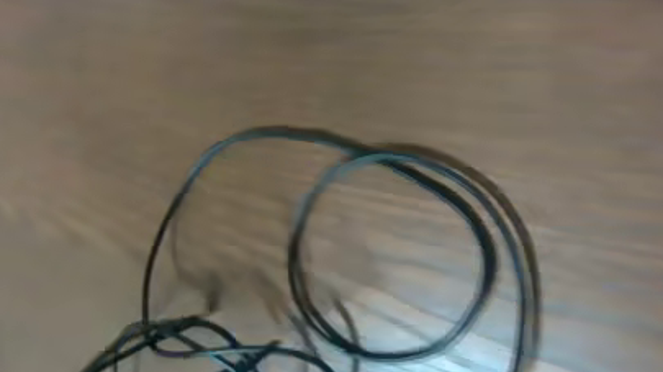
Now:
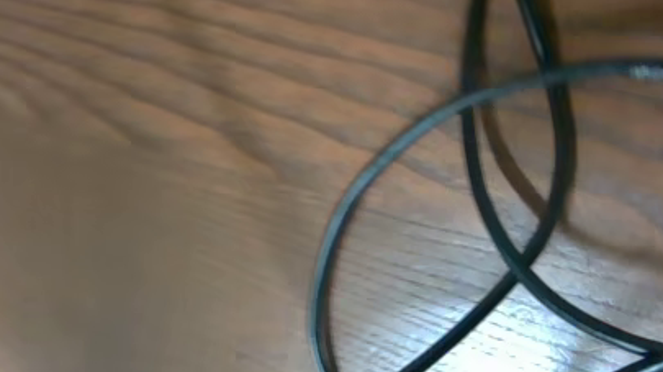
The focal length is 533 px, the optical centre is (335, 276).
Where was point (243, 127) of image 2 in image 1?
[115, 234]
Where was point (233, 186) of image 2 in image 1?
[111, 262]
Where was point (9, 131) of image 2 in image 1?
[3, 229]
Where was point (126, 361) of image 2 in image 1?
[59, 360]
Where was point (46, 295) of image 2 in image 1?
[17, 324]
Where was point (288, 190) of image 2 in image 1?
[133, 265]
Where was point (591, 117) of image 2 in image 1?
[230, 238]
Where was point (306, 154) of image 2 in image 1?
[140, 248]
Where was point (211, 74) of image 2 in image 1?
[103, 209]
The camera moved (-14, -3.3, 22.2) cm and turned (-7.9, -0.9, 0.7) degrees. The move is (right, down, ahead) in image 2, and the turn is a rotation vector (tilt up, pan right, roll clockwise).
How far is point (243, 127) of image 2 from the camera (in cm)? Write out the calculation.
Same point in image 1: (115, 234)
Lens distortion: small
With the camera's turn undone = (115, 234) rotated by (7.9, 0.9, -0.7) degrees = (119, 162)
Shift in x = 119 - 243 = -124 px
Pixels from centre = 119 - 335 = -216 px
Depth = (focal length · move right - pixels from centre · move ahead) / shift = (533 · (-14) - (-216) · 22.2) / (-124) = (-7462 - (-4795.2)) / (-124) = -2666.8 / (-124) = 21.5 cm
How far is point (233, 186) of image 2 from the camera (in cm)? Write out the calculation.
Same point in image 1: (111, 262)
Lens distortion: small
With the camera's turn undone = (111, 262) rotated by (7.9, 0.9, -0.7) degrees = (117, 191)
Shift in x = 117 - 233 = -116 px
Pixels from centre = 117 - 335 = -218 px
Depth = (focal length · move right - pixels from centre · move ahead) / shift = (533 · (-14) - (-218) · 22.2) / (-116) = (-7462 - (-4839.6)) / (-116) = -2622.4 / (-116) = 22.6 cm
